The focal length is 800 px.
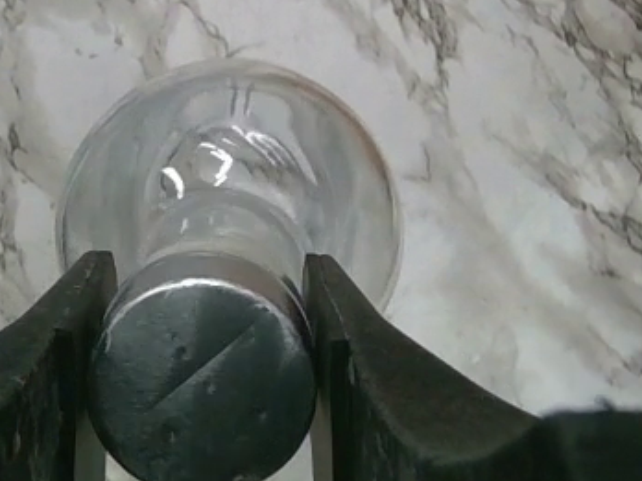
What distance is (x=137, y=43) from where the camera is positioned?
0.379 metres

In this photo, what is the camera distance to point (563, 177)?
14.07 inches

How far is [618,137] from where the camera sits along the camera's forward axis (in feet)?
1.189

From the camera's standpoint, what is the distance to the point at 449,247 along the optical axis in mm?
348

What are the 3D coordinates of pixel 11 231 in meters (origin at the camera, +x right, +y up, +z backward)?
(-0.140, 0.004, -0.351)

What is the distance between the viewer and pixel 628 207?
35.3 centimetres

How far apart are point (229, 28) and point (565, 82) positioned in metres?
0.158

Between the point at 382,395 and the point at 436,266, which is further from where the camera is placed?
the point at 436,266

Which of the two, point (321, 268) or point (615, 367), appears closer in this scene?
point (321, 268)

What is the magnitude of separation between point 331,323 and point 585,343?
25.0 cm

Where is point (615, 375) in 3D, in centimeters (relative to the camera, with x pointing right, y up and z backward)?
(11.5, -5.2, -33.3)

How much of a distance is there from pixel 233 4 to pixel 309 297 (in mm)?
288

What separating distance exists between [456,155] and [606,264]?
0.250 feet

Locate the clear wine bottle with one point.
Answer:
(224, 175)

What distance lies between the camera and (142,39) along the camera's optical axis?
1.245 feet

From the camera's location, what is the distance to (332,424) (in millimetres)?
100

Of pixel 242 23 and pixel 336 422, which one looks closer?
pixel 336 422

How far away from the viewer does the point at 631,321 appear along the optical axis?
33.9cm
